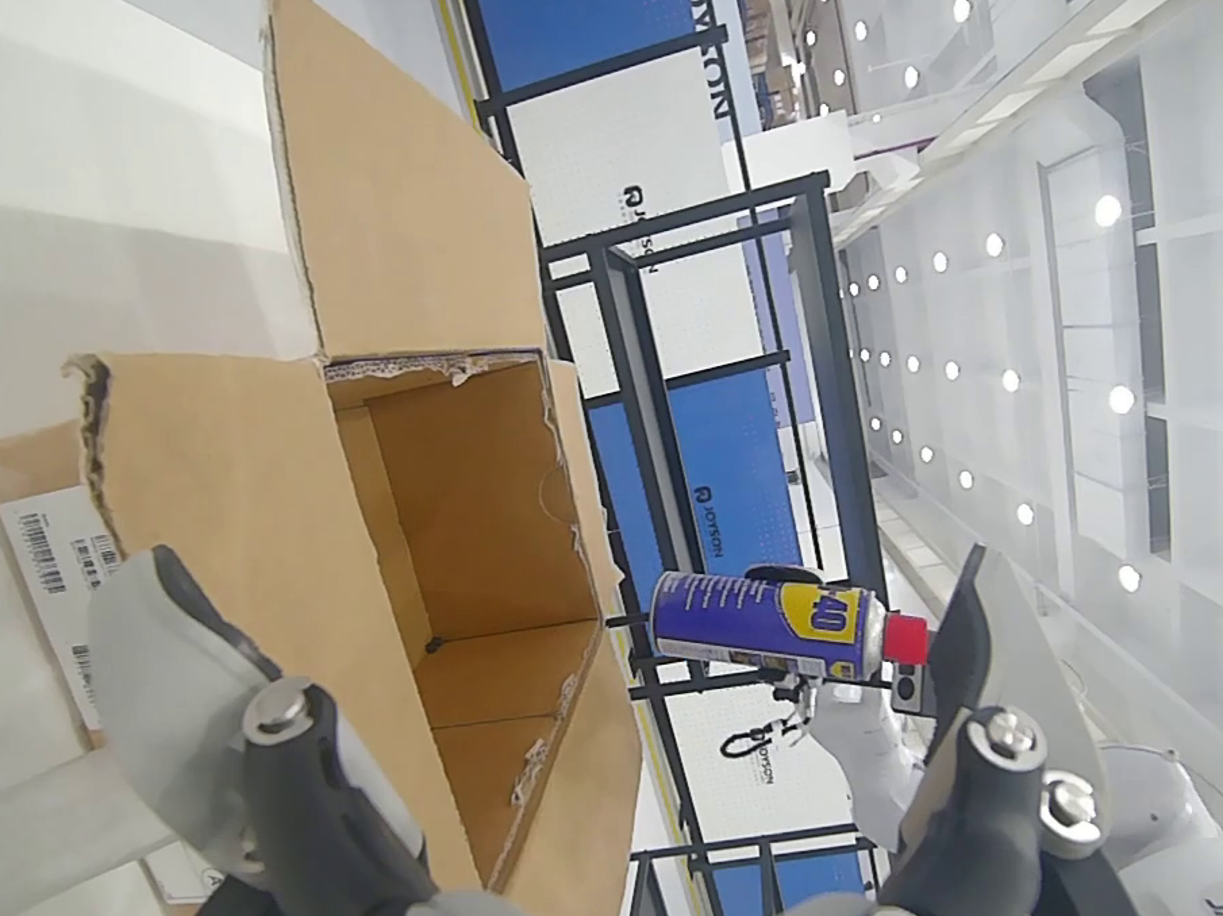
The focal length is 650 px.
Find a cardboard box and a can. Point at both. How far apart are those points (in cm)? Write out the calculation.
Cardboard box: at (391, 511), depth ≈ 53.5 cm
Can: at (806, 630), depth ≈ 45.6 cm
Difference across the image ≈ 33.6 cm
Depth difference = 53.5 - 45.6 = 7.9 cm
Straight-line distance = √(difference across the image² + depth difference²) = √(33.6² + 7.9²) = 34.5 cm
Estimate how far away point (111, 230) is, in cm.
31.5
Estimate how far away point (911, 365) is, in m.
6.55
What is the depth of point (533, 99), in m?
2.87
